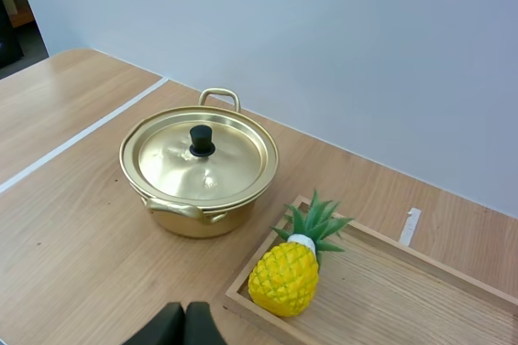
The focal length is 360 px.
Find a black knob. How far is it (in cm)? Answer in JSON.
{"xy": [201, 139], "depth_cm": 36.2}
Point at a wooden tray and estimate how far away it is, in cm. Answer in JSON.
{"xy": [408, 319], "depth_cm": 34.1}
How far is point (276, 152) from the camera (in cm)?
38.9
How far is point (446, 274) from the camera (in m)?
0.36
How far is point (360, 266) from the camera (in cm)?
37.9
